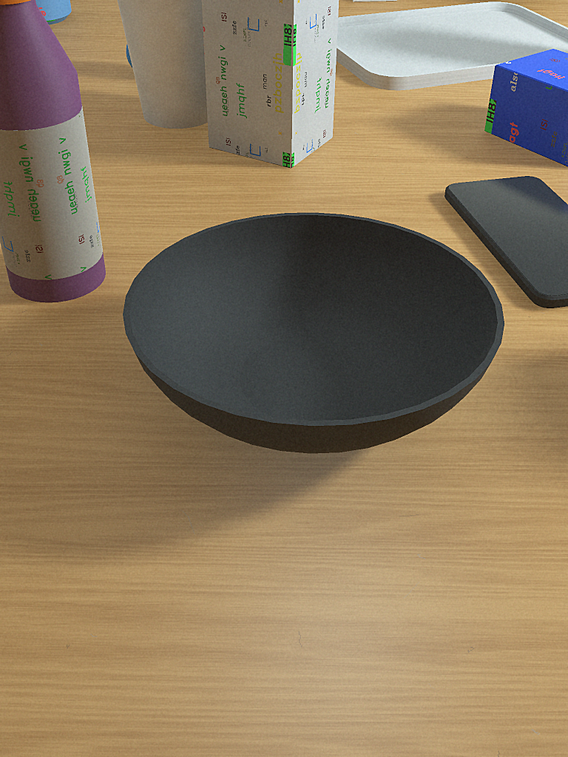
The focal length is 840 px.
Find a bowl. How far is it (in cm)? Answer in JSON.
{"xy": [313, 330], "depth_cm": 44.7}
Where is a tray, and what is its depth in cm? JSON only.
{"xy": [442, 43], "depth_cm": 83.3}
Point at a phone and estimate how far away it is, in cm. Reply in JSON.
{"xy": [520, 231], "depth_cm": 52.5}
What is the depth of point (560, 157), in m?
0.621
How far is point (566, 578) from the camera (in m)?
0.326
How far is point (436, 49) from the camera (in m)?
0.820
